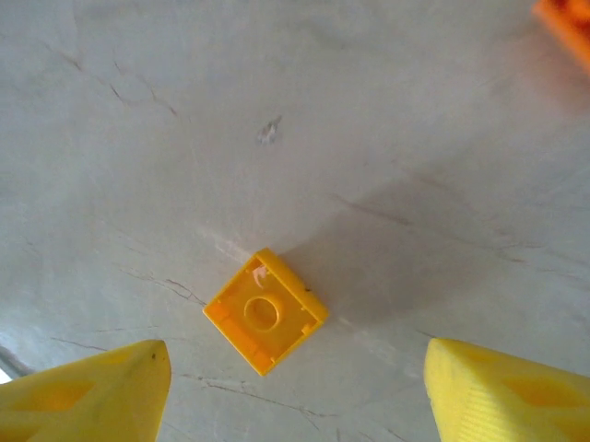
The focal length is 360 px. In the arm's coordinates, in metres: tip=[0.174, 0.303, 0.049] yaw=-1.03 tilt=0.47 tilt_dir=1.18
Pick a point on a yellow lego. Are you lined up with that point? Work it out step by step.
Yellow lego: at (265, 310)
Going straight down, the gripper lands at: (319, 322)
Gap right in the picture ~ -0.021 m
Gap up in the picture ~ 0.001 m
Picture right, in the arm's axes = (cos(yaw), sin(yaw)) = (cos(-1.03), sin(-1.03)) = (0.515, -0.857)
Picture up, in the arm's axes = (-sin(yaw), cos(yaw)) = (0.857, 0.515)
Move = gap right * picture right + gap up * picture up = -0.021 * (0.515, -0.857) + 0.001 * (0.857, 0.515) = (-0.010, 0.019) m
Target = tip + move = (0.174, 0.303) + (-0.010, 0.019) = (0.164, 0.322) m
Distance to move = sqrt((-0.010)**2 + 0.019**2) = 0.021 m
Lined up (within 0.02 m)? 0.021 >= 0.02, so no
